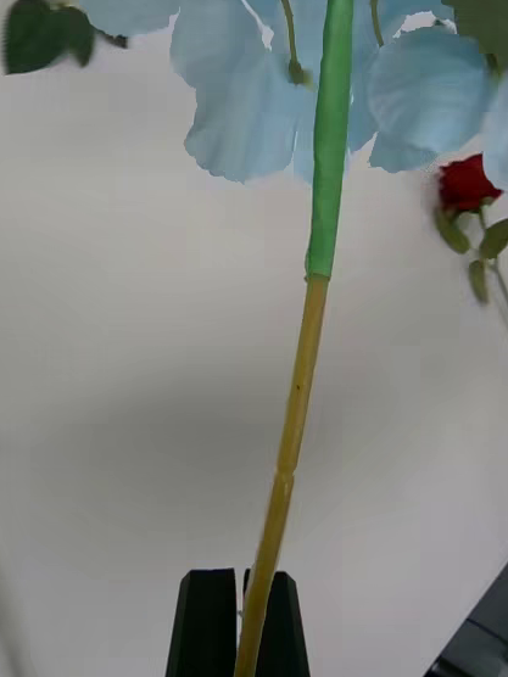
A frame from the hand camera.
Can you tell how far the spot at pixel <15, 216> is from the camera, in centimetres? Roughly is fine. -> ~34 centimetres.
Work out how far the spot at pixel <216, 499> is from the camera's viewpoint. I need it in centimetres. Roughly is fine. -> ~35 centimetres.
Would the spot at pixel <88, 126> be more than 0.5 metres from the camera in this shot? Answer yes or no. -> No.
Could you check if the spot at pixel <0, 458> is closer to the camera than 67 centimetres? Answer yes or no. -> Yes.
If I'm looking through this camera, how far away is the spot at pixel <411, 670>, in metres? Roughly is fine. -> ~0.39 metres.
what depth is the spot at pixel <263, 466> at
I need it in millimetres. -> ~379 millimetres.
